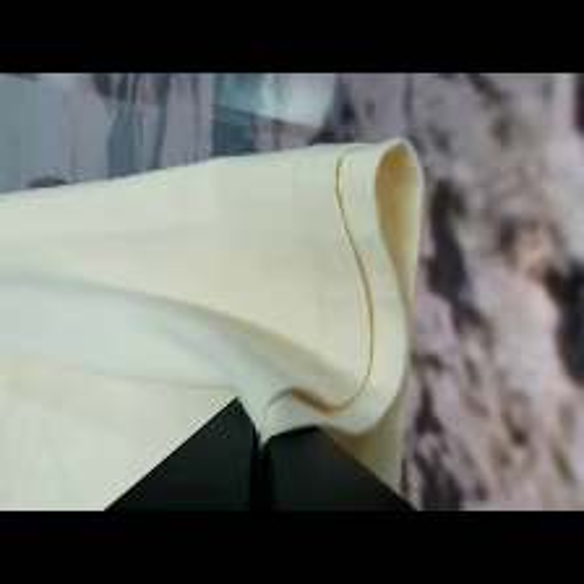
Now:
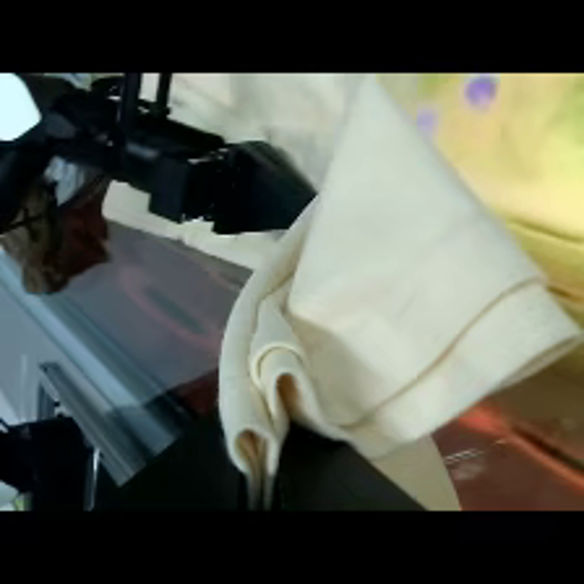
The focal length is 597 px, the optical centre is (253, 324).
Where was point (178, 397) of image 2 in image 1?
out of view
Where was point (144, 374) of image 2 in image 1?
out of view
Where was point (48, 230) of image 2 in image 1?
out of view
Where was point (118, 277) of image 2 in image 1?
out of view
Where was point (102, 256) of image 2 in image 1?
out of view
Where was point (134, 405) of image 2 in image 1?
out of view
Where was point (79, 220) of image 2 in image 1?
out of view
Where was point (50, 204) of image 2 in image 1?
out of view
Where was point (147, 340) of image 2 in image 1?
out of view
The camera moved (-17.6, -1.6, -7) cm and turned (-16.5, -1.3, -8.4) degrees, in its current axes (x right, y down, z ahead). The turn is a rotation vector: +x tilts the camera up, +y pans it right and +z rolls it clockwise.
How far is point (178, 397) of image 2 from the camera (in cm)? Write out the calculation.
Match in image 1: out of view, so can't triangulate
Depth by eye ≈ 70.0 cm
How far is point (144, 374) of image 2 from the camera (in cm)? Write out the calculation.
Match in image 1: out of view, so can't triangulate
Depth by eye ≈ 75.5 cm
